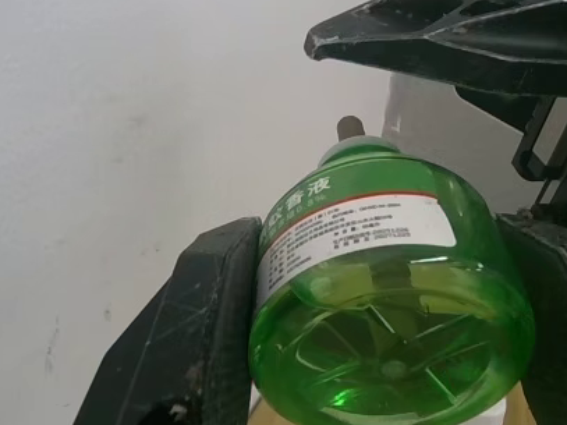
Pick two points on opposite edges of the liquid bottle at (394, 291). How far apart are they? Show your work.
True size ≈ 3.7 cm
Edge pixels: (256, 278), (528, 304)
Apparent size = √((528 − 256)² + (304 − 278)²) = 273 px
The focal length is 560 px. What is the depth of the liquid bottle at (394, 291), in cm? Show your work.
Distance from the camera = focal length × true size / apparent size = 560 × 3.7 / 273 = 7.6 cm
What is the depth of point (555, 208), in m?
0.134
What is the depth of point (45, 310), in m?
0.253
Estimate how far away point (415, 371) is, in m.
0.079
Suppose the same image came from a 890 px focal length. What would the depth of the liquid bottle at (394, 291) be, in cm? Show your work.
Distance from the camera = focal length × true size / apparent size = 890 × 3.7 / 273 = 12.1 cm
